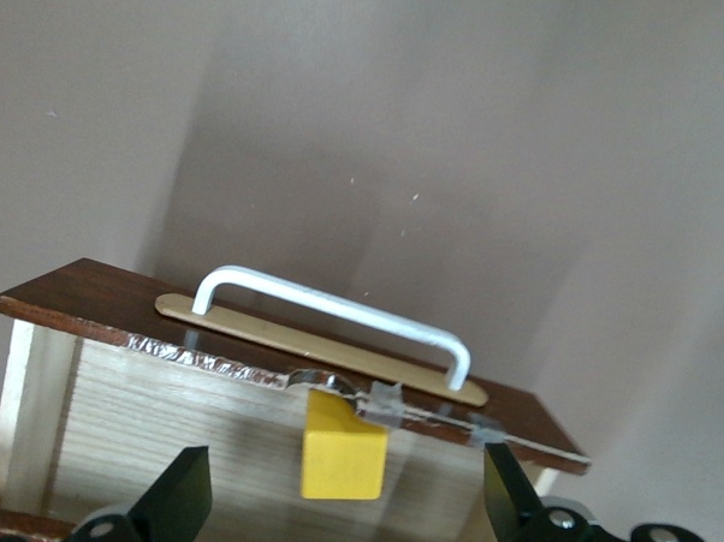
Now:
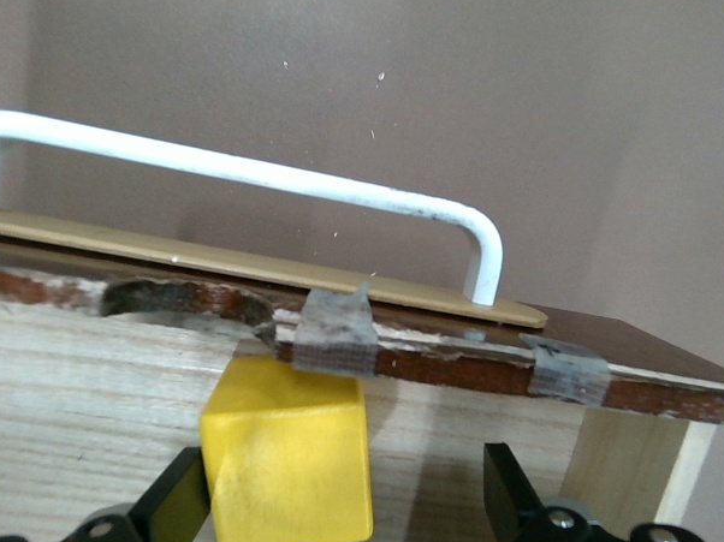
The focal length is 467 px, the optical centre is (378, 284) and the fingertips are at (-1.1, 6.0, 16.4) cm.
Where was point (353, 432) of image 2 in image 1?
[380, 447]
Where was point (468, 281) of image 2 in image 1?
[447, 376]
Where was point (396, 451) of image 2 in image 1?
[394, 451]
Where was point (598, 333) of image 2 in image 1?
[514, 409]
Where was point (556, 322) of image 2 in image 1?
[494, 398]
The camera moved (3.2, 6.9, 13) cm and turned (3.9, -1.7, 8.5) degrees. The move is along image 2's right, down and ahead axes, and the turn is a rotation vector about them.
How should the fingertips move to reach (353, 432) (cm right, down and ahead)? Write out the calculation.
In image 1: (380, 447)
Lens distortion: small
Corrected for the turn = (380, 447) rotated by (-3.9, 1.7, -8.5) degrees = (421, 481)
Shift in x = 421 - 353 = 68 px
Pixels from centre = 421 - 378 = 43 px
Depth = (focal length * move right - pixels from centre * move ahead) / shift = (467 * 3.2 - 43 * 13) / 68 = (1494.4 - 559) / 68 = 935.4 / 68 = 13.8 cm
Right of the camera = (x - centre x) * depth / focal length = (353 - 378) * 13.8 / 467 = -0.7 cm
Down from the camera = (y - centre y) * depth / focal length = (432 - 284) * 13.8 / 467 = 4.4 cm
Offset = (right, down, depth) - fingertips = (-0.7, 4.4, 13.8) - (-1.1, 6.0, 16.4) = (0.4, -1.6, -2.6) cm
Between the fingers? no
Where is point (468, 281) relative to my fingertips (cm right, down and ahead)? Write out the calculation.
In image 1: (447, 376)
Lens distortion: small
Corrected for the turn = (447, 376) rotated by (-3.9, 1.7, -8.5) degrees = (478, 397)
Shift in y = 397 - 281 = 116 px
Pixels from centre = 397 - 284 = 113 px
Depth = (focal length * move down - pixels from centre * move ahead) / shift = (467 * 6.9 - 113 * 13) / 116 = (3222.3 - 1469) / 116 = 1753.3 / 116 = 15.1 cm
Right of the camera = (x - centre x) * depth / focal length = (468 - 378) * 15.1 / 467 = 2.9 cm
Down from the camera = (y - centre y) * depth / focal length = (281 - 284) * 15.1 / 467 = -0.1 cm
Offset = (right, down, depth) - fingertips = (2.9, -0.1, 15.1) - (-1.1, 6.0, 16.4) = (4.0, -6.1, -1.3) cm
Between the fingers? no
